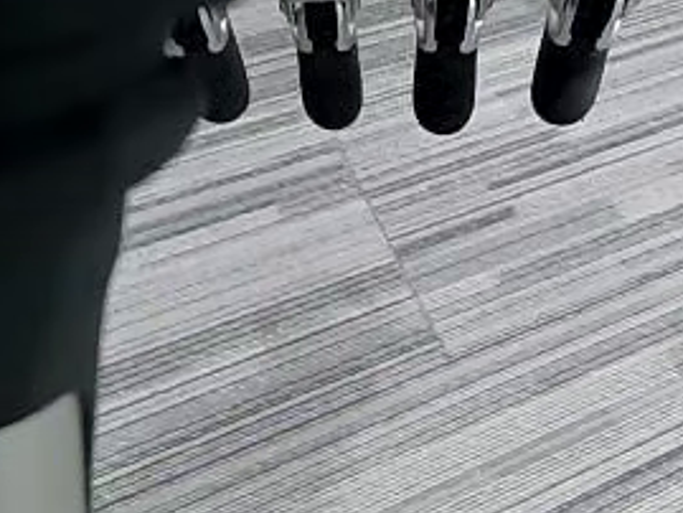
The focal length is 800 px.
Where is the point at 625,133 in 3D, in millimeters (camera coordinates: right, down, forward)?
(290, -125, 806)

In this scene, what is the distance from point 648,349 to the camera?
2.240 ft

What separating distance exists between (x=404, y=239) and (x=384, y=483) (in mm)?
224

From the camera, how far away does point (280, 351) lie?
2.175 ft

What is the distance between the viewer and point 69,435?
71 millimetres

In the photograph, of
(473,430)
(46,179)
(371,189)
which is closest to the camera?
(46,179)

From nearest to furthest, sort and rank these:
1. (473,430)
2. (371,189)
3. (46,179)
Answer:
(46,179) < (473,430) < (371,189)

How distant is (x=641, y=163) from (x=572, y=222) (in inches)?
4.25

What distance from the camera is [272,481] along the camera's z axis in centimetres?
60.9

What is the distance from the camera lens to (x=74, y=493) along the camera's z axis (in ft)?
0.237

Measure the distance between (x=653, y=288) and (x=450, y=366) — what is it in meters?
0.210

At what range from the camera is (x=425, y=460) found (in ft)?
2.041

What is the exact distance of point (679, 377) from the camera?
671mm

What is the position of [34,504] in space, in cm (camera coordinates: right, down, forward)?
(-2.5, 2.1, 6.7)

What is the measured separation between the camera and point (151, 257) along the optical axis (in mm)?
701

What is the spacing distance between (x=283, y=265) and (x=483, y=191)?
0.681ft

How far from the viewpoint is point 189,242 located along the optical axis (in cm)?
71.0

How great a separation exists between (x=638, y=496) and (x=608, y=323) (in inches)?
5.96

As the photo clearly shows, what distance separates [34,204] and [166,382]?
0.607 meters

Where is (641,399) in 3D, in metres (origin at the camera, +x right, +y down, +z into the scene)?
(0.252, 0.121, 0.657)

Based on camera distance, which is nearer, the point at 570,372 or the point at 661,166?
the point at 570,372
